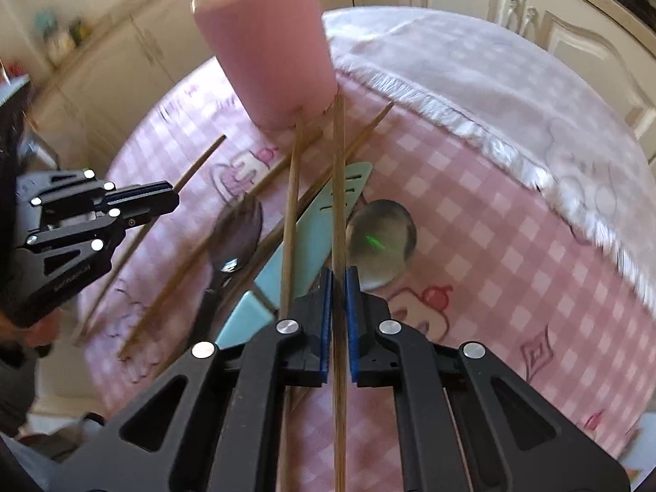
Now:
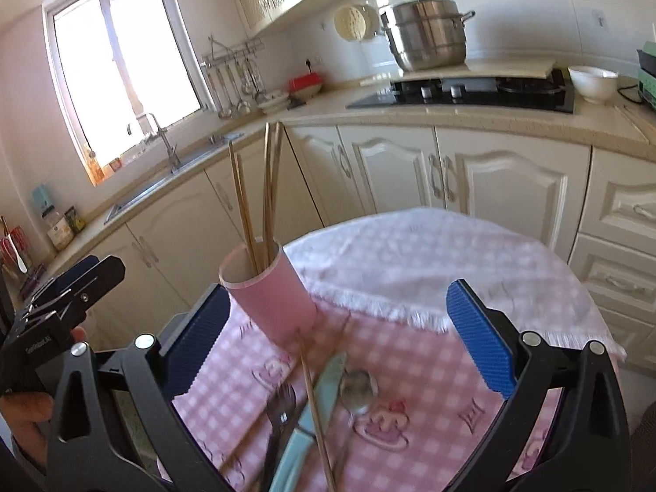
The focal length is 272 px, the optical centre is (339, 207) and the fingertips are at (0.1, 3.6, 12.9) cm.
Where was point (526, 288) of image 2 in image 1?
[628, 191]
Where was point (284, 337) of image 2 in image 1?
[275, 118]
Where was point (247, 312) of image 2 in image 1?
[223, 61]
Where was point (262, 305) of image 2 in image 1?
[251, 53]
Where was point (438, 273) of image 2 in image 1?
[532, 102]
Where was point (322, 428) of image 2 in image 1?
[293, 299]
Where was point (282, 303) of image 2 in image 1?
[283, 55]
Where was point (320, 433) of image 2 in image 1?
[287, 309]
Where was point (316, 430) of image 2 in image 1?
[282, 301]
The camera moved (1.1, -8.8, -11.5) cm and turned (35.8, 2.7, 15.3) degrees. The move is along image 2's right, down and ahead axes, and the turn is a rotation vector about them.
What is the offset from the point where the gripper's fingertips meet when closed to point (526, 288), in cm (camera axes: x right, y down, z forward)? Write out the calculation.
Match in image 1: (628, 191)
Lens distortion: too large to triangulate
Depth ≈ 24.9 cm
Right of the camera ≈ 21.6 cm
Down from the camera ≈ 9.5 cm
From the fingertips = (right, down, depth) - fingertips = (21.6, 9.5, 24.9) - (0.1, 3.6, 12.9) = (21.5, 5.9, 12.0) cm
Between the fingers? no
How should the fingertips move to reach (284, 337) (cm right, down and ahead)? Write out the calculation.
Match in image 1: (275, 118)
Lens distortion: too large to triangulate
Depth ≈ 30.1 cm
Right of the camera ≈ -6.6 cm
Down from the camera ≈ 15.9 cm
From the fingertips = (right, down, depth) - fingertips = (-6.6, 15.9, 30.1) - (0.1, 3.6, 12.9) = (-6.7, 12.3, 17.2) cm
Between the fingers? no
